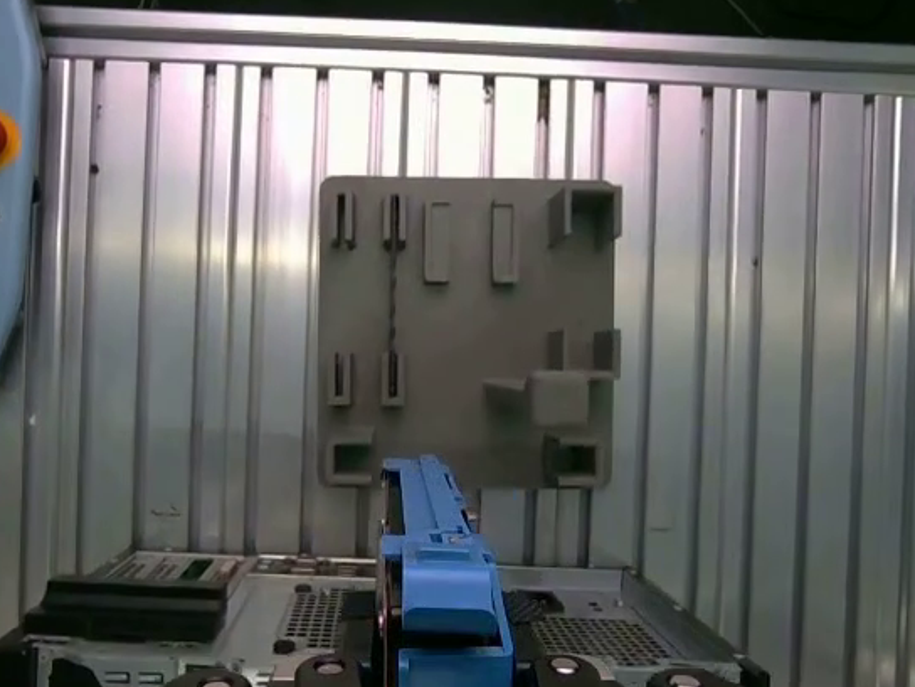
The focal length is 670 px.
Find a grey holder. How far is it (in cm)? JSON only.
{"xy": [468, 342], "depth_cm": 46.9}
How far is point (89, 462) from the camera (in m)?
0.475
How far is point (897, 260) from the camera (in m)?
0.485
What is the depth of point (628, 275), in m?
0.481
